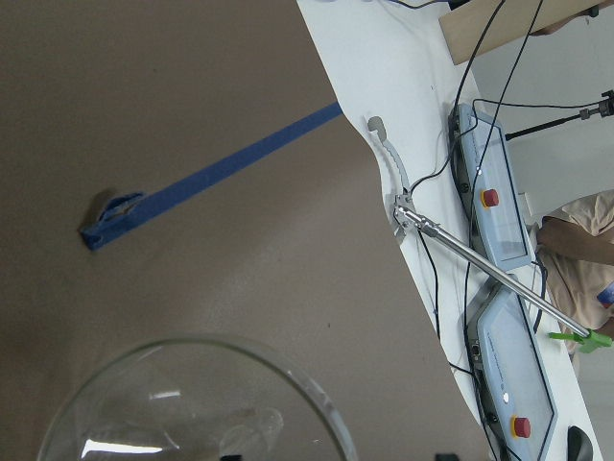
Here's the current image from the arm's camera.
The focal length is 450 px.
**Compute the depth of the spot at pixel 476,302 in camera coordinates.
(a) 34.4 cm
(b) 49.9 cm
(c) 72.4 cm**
c

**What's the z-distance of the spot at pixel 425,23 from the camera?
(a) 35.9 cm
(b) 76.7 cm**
b

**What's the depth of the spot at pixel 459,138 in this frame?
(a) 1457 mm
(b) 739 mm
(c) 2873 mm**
b

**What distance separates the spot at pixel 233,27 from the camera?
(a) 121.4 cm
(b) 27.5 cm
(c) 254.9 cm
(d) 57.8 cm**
b

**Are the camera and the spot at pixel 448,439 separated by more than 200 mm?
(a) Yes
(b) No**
a

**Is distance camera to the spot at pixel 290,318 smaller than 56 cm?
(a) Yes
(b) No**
a

